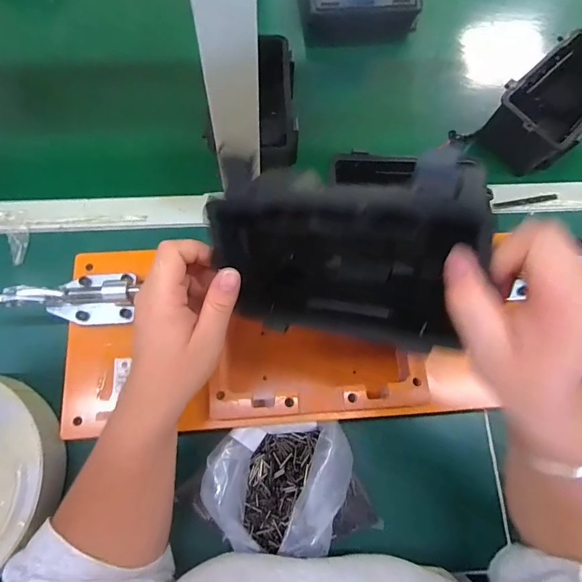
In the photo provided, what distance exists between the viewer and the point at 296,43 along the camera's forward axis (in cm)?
64.8

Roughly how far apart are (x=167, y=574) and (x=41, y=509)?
135mm

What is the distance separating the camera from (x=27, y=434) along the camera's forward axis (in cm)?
39.2

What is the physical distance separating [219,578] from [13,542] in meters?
0.197

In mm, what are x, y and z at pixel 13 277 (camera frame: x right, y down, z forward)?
(-330, -16, 494)

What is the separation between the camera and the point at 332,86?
62.4 centimetres

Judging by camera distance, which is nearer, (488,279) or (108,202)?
(488,279)

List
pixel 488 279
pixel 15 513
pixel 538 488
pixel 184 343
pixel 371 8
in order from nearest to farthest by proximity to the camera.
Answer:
1. pixel 488 279
2. pixel 184 343
3. pixel 538 488
4. pixel 15 513
5. pixel 371 8

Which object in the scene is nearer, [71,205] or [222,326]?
[222,326]

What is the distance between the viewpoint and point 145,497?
0.323 meters

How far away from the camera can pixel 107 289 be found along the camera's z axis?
0.377 m

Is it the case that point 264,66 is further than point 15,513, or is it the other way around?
point 264,66

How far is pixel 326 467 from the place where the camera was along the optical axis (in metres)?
0.396

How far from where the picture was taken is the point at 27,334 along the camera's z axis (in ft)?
1.592

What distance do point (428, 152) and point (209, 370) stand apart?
424mm

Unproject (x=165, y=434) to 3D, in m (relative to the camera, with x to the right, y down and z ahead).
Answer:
(-0.093, 0.106, 0.309)

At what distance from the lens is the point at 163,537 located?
36.5 centimetres

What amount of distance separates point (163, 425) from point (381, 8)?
624 mm

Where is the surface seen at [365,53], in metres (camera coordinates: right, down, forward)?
(0.116, -0.368, 0.646)

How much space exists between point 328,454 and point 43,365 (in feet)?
1.156

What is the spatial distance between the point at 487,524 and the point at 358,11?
65.9 cm

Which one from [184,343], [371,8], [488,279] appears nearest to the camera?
[488,279]

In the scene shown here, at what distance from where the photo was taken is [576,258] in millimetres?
194
